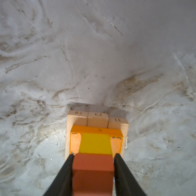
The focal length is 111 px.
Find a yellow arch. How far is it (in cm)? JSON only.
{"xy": [95, 143], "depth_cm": 10.2}
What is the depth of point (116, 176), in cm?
8.2
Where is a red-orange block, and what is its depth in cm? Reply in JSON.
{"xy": [93, 163], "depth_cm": 8.1}
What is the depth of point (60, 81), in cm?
13.4
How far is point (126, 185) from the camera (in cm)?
6.3
